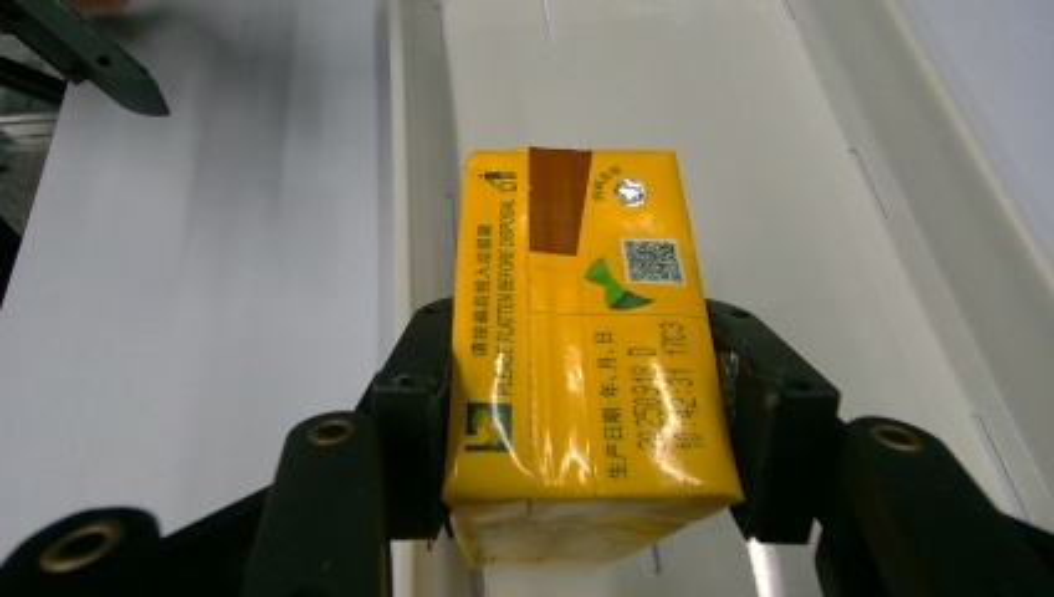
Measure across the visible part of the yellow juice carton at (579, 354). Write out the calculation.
True size ≈ 3.8 cm
Edges: (455, 359), (711, 349)
Size in the image = √((711 - 455)² + (359 - 349)²) = 256 px
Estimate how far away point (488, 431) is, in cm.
7.5
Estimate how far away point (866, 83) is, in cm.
23.2
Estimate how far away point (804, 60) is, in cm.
25.7
